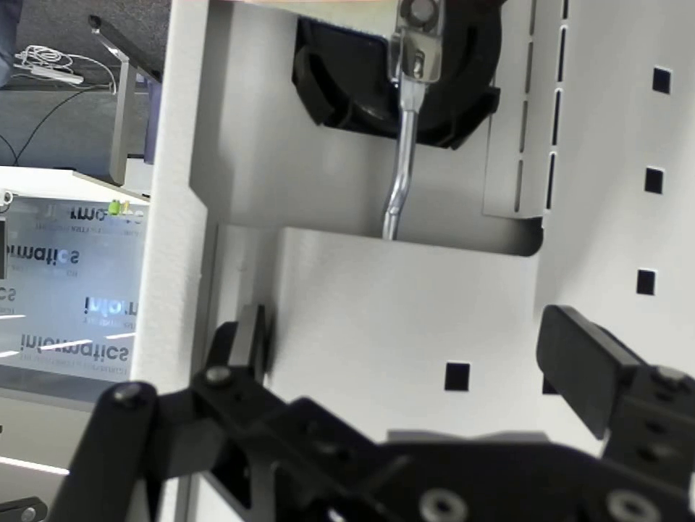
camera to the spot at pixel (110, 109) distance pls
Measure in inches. Roughly 116.4 in.
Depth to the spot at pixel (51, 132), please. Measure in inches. I'd estimate 117.1 in.
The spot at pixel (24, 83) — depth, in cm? Looks like 292.0 cm.
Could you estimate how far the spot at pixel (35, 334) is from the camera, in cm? Close to 298.1 cm.
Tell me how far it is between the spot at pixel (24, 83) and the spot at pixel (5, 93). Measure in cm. My estimate is 22.4 cm.
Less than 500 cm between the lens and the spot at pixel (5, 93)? yes
